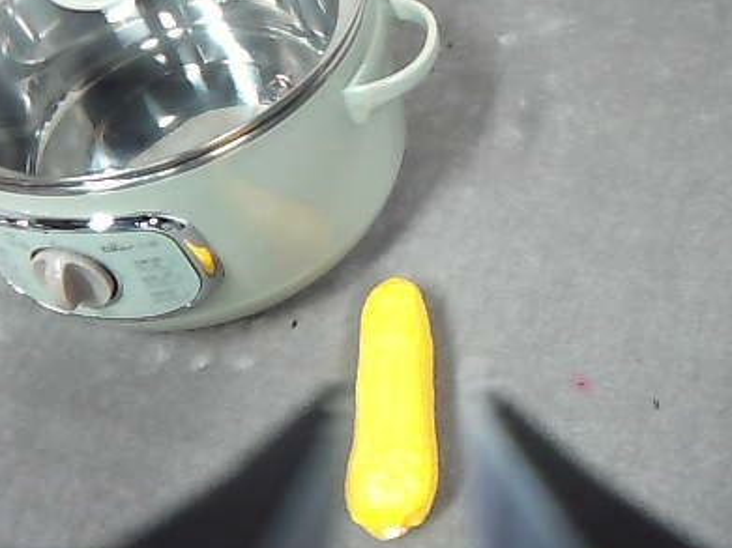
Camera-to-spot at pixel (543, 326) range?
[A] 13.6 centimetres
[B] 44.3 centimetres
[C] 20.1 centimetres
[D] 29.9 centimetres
[B] 44.3 centimetres
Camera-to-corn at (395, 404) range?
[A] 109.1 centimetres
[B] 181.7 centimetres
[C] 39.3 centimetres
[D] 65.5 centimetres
[C] 39.3 centimetres
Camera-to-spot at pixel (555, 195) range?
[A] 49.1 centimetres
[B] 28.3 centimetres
[A] 49.1 centimetres
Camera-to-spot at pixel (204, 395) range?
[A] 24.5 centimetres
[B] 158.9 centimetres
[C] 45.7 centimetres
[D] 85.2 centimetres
[C] 45.7 centimetres
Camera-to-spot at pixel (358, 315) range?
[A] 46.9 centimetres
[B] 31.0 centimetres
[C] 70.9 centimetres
[A] 46.9 centimetres
